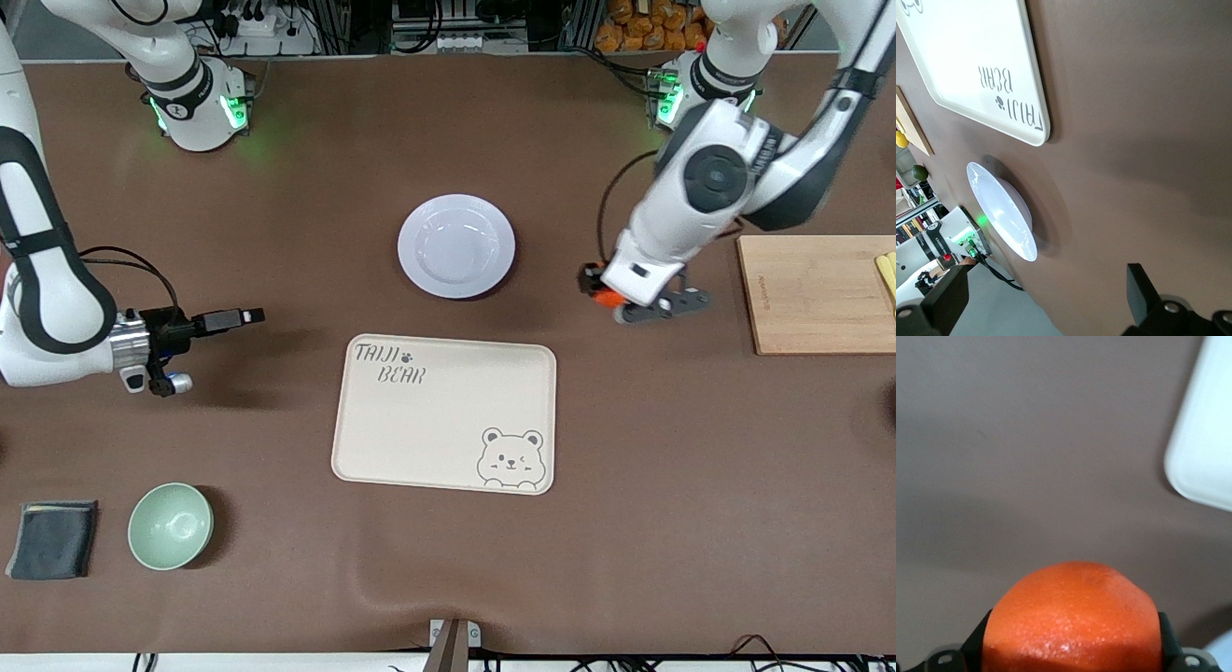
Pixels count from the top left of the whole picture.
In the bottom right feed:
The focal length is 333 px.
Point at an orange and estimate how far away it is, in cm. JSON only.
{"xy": [1070, 631], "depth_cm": 11.5}
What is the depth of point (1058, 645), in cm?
11.3
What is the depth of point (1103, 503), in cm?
31.8
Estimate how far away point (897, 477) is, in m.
0.307
